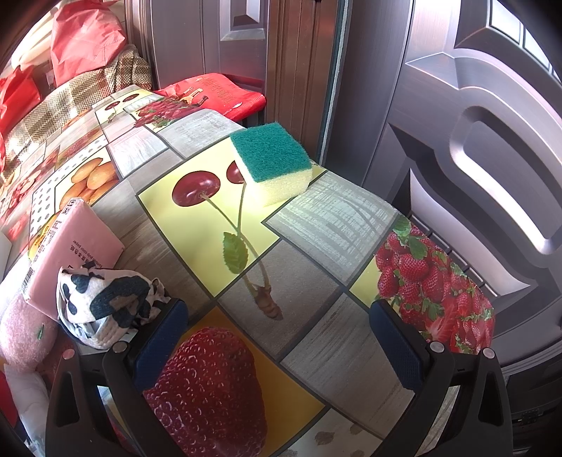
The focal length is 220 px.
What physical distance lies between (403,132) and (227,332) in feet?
1.258

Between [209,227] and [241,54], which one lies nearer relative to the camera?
[209,227]

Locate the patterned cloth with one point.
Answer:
(105, 305)

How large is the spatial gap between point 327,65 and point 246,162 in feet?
0.661

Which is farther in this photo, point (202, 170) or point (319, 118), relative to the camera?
point (319, 118)

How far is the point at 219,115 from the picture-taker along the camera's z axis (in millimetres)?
219

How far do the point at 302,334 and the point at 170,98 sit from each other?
389 millimetres

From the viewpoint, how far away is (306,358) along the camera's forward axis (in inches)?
3.86

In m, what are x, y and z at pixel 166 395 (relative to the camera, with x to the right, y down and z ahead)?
(-0.059, 0.082, 0.080)

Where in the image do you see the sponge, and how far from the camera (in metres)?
(274, 165), 0.130 metres

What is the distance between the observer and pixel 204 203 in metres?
0.149

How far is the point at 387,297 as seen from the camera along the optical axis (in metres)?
0.112

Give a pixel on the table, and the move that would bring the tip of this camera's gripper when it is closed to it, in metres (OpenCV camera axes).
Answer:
(316, 355), offset (0.018, 0.023, -0.031)

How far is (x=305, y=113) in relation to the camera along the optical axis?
11.14 inches

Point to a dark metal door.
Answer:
[474,140]

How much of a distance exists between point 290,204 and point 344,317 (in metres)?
0.081

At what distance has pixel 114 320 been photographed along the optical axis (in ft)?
0.214

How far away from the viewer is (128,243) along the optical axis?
13.1 cm

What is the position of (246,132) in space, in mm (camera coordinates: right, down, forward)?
(-24, -79, 147)

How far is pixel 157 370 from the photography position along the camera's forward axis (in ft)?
0.215

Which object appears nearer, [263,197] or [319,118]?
[263,197]
